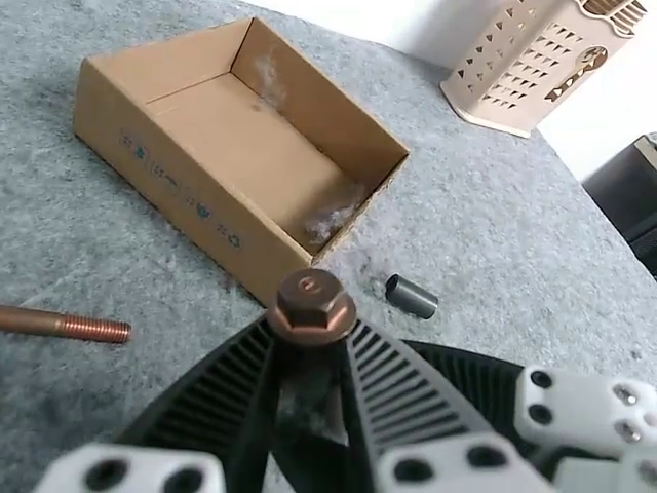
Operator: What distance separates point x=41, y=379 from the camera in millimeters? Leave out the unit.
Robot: 182
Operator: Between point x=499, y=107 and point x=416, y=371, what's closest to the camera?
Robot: point x=416, y=371
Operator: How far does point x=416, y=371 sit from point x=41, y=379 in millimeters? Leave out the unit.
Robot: 160
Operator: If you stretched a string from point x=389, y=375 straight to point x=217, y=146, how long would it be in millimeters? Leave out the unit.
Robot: 245
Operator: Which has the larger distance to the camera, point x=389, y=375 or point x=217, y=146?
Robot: point x=217, y=146
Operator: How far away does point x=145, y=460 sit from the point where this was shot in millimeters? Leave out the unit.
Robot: 73
